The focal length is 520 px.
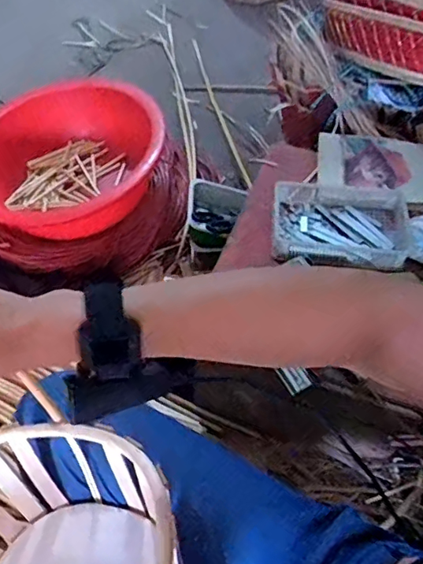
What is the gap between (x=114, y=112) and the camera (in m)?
1.225

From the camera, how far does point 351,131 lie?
1179 millimetres

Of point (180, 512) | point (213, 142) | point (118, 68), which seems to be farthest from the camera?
point (118, 68)

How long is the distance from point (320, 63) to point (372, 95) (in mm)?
139

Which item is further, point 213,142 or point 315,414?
point 213,142

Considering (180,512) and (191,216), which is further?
(191,216)

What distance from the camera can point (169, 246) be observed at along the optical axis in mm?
1213

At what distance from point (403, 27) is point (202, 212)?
56.8cm

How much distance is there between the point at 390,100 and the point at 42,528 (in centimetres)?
112.9

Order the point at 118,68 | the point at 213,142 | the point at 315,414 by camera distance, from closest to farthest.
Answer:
the point at 315,414 < the point at 213,142 < the point at 118,68

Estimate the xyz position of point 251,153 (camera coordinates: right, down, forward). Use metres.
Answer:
(0.120, -0.382, 1.567)

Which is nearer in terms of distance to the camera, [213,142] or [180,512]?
[180,512]

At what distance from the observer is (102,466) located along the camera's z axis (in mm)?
492

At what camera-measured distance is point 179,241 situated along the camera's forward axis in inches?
47.78

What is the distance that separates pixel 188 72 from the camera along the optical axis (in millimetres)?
1752

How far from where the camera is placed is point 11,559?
1.639ft

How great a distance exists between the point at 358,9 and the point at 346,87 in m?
0.161

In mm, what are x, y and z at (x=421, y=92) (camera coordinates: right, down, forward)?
(469, -422, 1186)

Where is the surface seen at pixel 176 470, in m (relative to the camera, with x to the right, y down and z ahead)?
(-0.036, 0.191, 0.515)

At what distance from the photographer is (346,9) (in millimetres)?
1179

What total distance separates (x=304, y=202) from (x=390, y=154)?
25.6 centimetres

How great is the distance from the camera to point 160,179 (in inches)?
49.51

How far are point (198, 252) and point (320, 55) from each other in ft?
1.656
